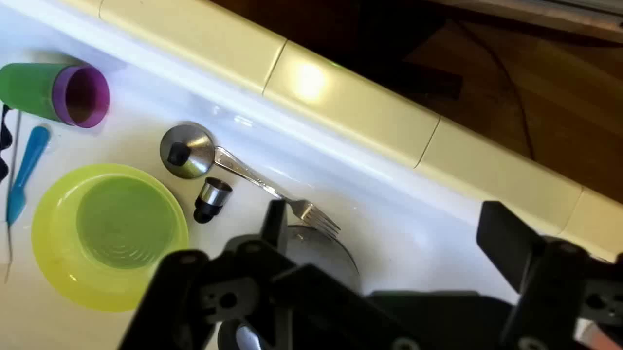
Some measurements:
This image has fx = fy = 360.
Where along the depth axis is the fork at (298,207), counting from the camera? Measure in millimetres. Number only.
502
Camera distance of the spot at (23,147)? Measure in millimetres. Number only.
485
What distance separates the spot at (504,49) from the camera? Measure in millimetres. Number only.
1239
Need to know the nearer one: the spot at (481,199) or the spot at (179,154).
spot at (481,199)
